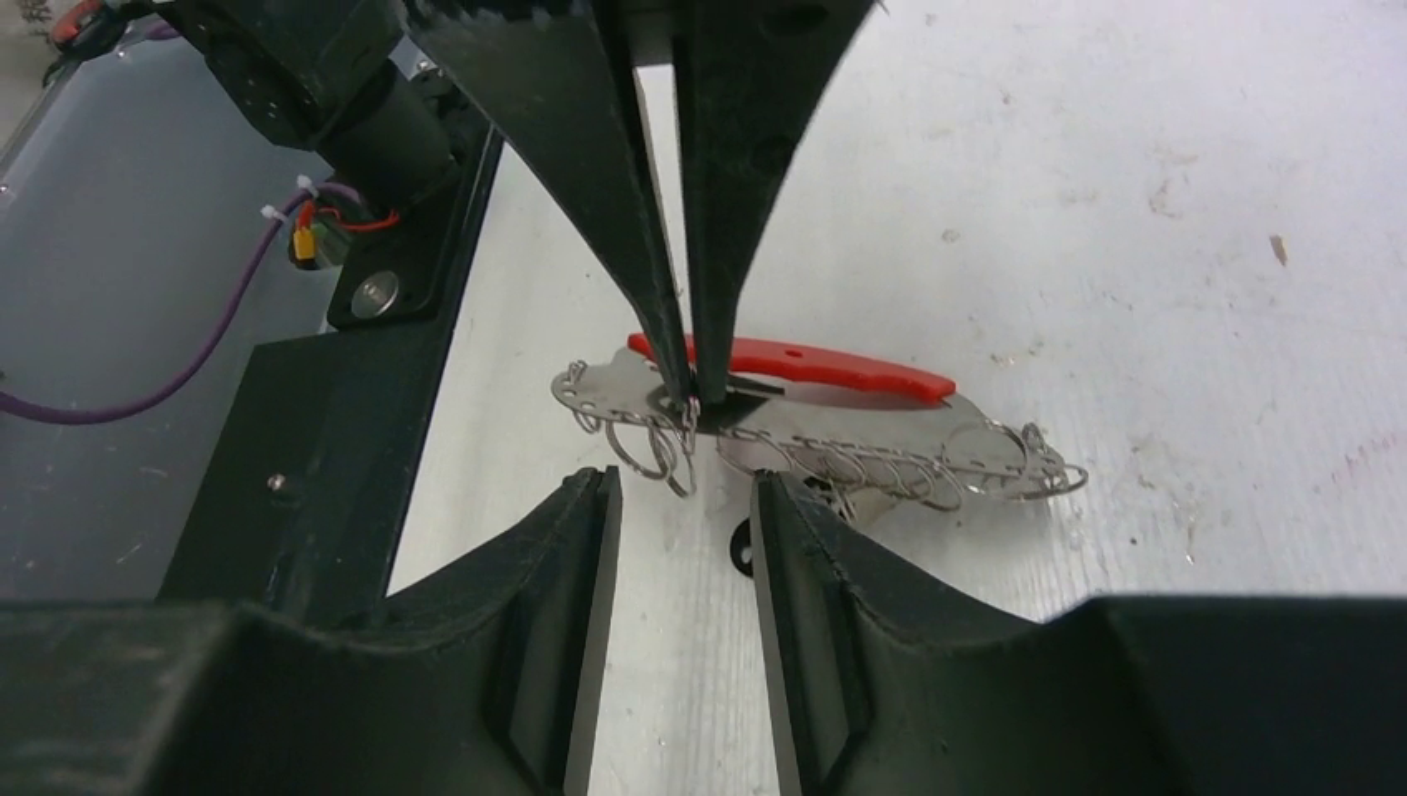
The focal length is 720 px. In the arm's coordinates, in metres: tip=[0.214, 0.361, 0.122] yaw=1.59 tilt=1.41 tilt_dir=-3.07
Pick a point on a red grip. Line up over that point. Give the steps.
Red grip: pixel (783, 360)
Spot straight below the gripper: (796, 612)
Offset right in the picture ≈ 0.011 m
Offset up in the picture ≈ 0.065 m
Picture right, in the arm's axes = (cos(yaw), sin(yaw)) = (cos(1.59), sin(1.59)) = (-0.019, 1.000)
Picture up, in the arm's axes = (-sin(yaw), cos(yaw)) = (-1.000, -0.019)
Move = offset right × picture right + offset up × picture up = 0.011 × (-0.019, 1.000) + 0.065 × (-1.000, -0.019) = (-0.065, 0.010) m
Goal = tip + move = (0.214, 0.361) + (-0.065, 0.010) = (0.149, 0.371) m
Length of the move = √((-0.065)² + 0.010²) = 0.066 m
Lined up already (within 0.02 m)? 0.066 ≥ 0.02, so no
